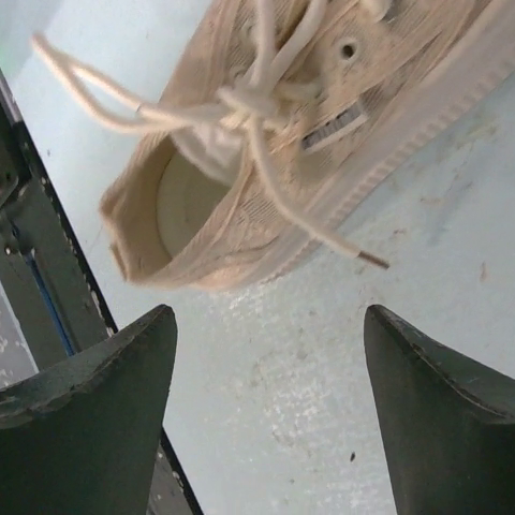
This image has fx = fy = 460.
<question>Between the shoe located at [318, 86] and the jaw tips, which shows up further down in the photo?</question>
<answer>the jaw tips</answer>
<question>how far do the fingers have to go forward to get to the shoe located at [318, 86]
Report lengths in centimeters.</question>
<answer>5.3</answer>
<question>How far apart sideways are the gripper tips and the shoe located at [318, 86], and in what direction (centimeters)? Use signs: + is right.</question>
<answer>1.6</answer>
